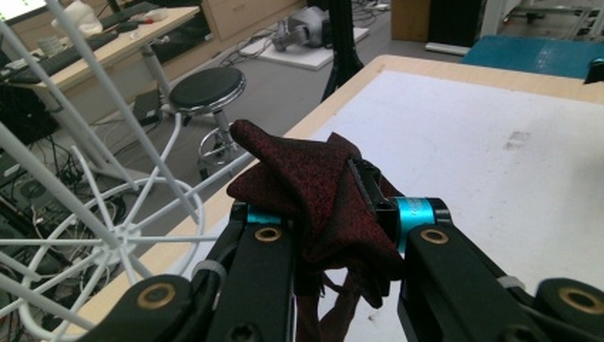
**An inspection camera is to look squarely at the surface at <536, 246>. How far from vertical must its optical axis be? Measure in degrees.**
0°

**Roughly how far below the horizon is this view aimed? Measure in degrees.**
42°

